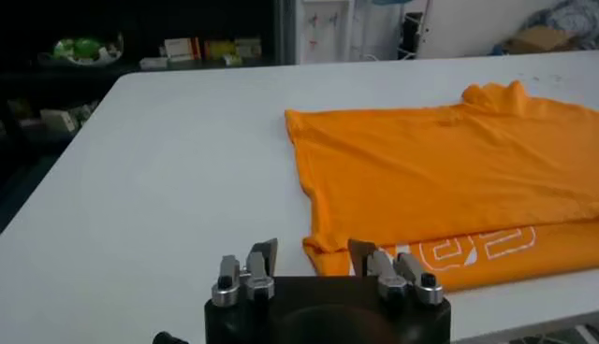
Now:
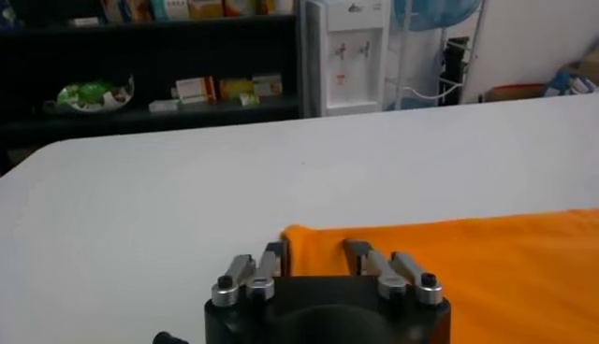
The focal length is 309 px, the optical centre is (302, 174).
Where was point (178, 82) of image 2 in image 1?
[166, 41]
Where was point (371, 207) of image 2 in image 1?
[326, 105]
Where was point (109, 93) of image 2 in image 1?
[103, 49]
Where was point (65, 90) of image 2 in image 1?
[60, 43]
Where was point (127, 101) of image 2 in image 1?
[119, 57]
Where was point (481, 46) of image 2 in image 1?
[431, 20]
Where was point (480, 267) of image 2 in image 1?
[371, 123]
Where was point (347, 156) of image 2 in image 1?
[315, 85]
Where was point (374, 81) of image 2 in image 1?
[341, 48]
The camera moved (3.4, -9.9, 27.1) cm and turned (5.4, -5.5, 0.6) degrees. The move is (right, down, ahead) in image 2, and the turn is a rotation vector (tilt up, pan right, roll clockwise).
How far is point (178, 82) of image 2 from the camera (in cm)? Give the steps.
Match in image 1: (166, 41)
Lens distortion: small
With the camera's turn undone = (166, 41) rotated by (-5.4, 5.5, -0.6) degrees = (203, 79)
Disparity in x = 203 - 178 = 25 px
Pixels from centre = 203 - 302 = -99 px
Depth = (focal length × move right - pixels from centre × move ahead) / disparity = (309 × 3.4 - (-99) × 27.1) / 25 = (1050.6 - (-2682.9)) / 25 = 3733.5 / 25 = 149.3 cm
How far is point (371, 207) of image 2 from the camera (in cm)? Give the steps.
Match in image 1: (326, 105)
Lens distortion: small
With the camera's turn undone = (326, 105) rotated by (-5.4, 5.5, -0.6) degrees = (355, 134)
Disparity in y = 134 - 207 = -73 px
Pixels from centre = 134 - 174 = -40 px
Depth = (focal length × move down - pixels from centre × move ahead) / disparity = (309 × (-9.9) - (-40) × 27.1) / (-73) = (-3059.1 - (-1084)) / (-73) = -1975.1 / (-73) = 27.1 cm
